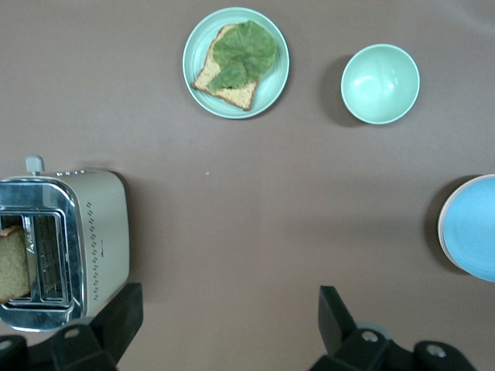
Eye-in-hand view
Operator: Who's closer to the camera, the blue plate at x=272, y=83 or the toaster?
Robot: The toaster.
Operator: Compared to 400 millimetres, is the blue plate at x=272, y=83 wider? (Y/N)
Robot: N.
